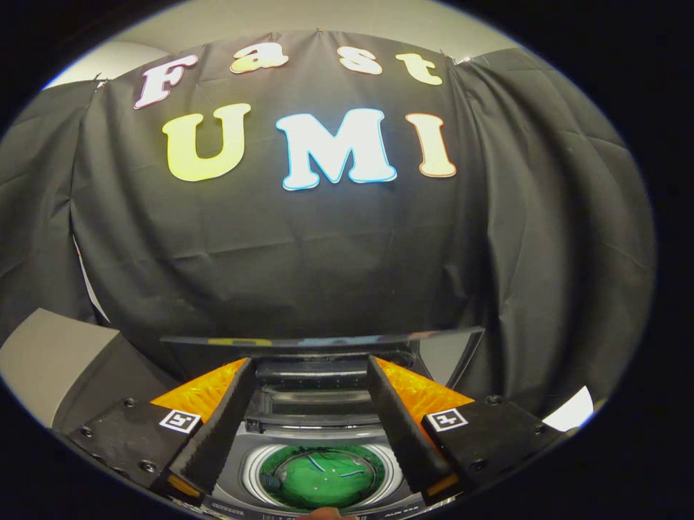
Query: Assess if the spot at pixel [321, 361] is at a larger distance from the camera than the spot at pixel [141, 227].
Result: No
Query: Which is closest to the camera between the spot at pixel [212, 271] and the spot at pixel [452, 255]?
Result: The spot at pixel [212, 271]
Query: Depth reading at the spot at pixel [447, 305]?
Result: 36.2 in
